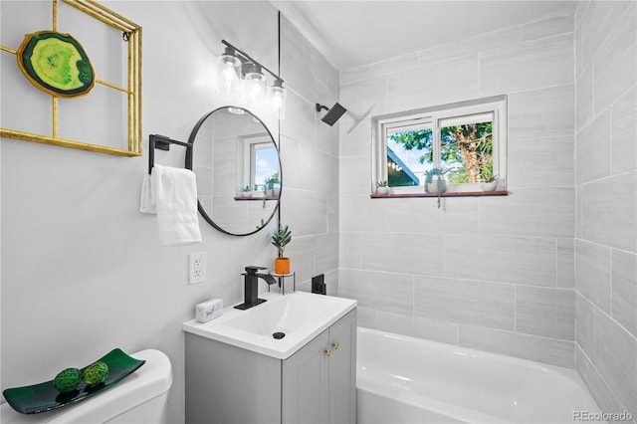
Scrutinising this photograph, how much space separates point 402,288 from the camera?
2404 mm

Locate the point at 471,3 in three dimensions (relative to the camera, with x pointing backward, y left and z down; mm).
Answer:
(-1852, -898, -1226)

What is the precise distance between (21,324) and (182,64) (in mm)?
1046

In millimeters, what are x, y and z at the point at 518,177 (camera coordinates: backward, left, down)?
(-2047, -1297, -223)

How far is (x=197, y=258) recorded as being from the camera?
134 centimetres

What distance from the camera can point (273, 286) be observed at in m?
1.84

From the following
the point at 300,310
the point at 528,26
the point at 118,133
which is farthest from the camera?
the point at 528,26

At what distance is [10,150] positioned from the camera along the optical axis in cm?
82

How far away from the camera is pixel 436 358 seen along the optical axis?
2193 mm

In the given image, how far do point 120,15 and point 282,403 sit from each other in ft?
4.72

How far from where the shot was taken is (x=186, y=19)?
4.31 ft

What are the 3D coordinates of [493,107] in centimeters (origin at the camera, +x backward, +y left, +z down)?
(-221, -122, -73)

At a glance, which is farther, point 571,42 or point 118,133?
point 571,42

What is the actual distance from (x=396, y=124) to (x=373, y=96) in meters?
0.30

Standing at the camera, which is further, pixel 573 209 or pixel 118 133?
pixel 573 209

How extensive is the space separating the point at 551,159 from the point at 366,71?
146cm

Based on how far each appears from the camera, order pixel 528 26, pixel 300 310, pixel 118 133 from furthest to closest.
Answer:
pixel 528 26 → pixel 300 310 → pixel 118 133

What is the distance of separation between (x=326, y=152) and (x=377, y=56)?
830mm

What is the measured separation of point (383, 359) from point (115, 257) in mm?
1991

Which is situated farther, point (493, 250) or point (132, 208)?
point (493, 250)

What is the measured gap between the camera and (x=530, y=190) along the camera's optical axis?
2016 mm

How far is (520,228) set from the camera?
2.04 metres

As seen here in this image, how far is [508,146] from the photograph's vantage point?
2078 millimetres
